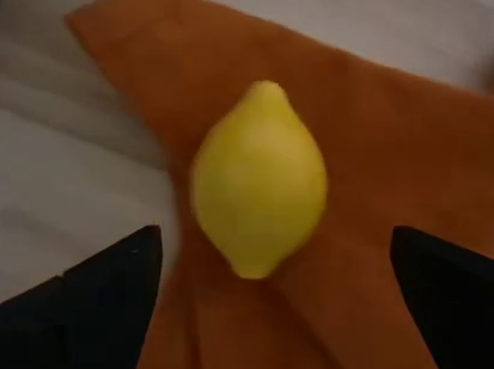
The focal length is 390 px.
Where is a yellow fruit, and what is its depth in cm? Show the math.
Location: (260, 182)
Edges: (204, 231), (310, 134)
Apparent span = √((310 − 204)² + (231 − 134)²) = 144 px
True span ≈ 4.6 cm
Depth = focal length × true span / apparent span = 390 × 4.6 / 144 = 12.5 cm
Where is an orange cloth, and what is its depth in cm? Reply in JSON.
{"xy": [483, 168], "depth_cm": 12.7}
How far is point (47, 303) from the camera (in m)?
0.063
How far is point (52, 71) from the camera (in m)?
0.146
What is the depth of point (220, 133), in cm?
12.0
